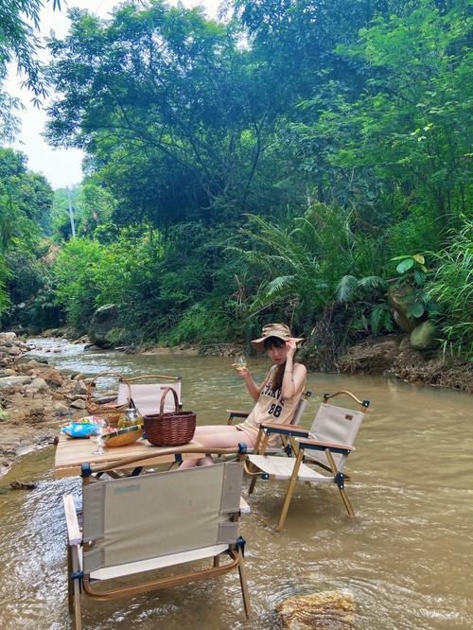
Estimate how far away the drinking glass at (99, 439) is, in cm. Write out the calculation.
Edge pixels: (98, 418), (97, 454)
Real span ≈ 24.6 cm
Apparent span = sqrt((98 - 97)^2 + (454 - 418)^2) = 36 px
Focal length ≈ 460 px
Distance from the camera = focal length * real span / apparent span = 460 * 24.6 / 36 = 314.3 cm
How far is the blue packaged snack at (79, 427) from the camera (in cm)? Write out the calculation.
Edge pixels: (61, 432), (102, 420)
Real span ≈ 31.1 cm
Apparent span = sqrt((102 - 61)^2 + (432 - 420)^2) = 43 px
Distance from the camera = focal length * real span / apparent span = 460 * 31.1 / 43 = 332.7 cm
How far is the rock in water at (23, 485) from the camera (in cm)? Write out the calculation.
Edge pixels: (9, 485), (37, 486)
Real span ≈ 24.2 cm
Apparent span = sqrt((37 - 9)^2 + (486 - 485)^2) = 28 px
Distance from the camera = focal length * real span / apparent span = 460 * 24.2 / 28 = 397.6 cm
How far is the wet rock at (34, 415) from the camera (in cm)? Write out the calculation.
Edge pixels: (25, 415), (45, 415)
Real span ≈ 28.5 cm
Apparent span = 45 - 25 = 20 px
Distance from the camera = focal length * real span / apparent span = 460 * 28.5 / 20 = 655.5 cm
